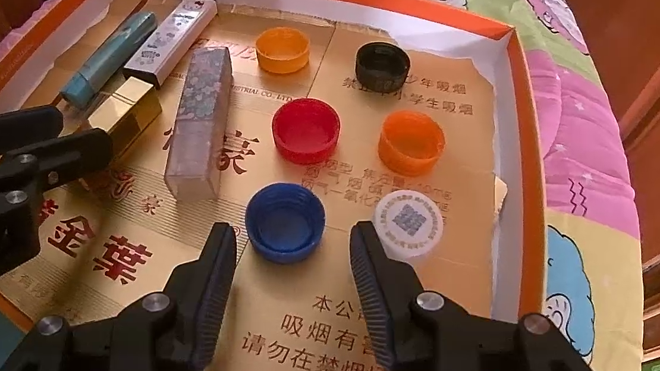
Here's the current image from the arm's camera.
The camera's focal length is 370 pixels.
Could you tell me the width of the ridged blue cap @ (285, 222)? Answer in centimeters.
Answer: 3.0 cm
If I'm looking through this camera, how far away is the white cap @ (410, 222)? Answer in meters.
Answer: 0.134 m
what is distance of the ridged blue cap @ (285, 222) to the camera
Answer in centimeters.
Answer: 14.0 cm
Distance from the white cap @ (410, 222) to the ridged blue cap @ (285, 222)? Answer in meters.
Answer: 0.049 m
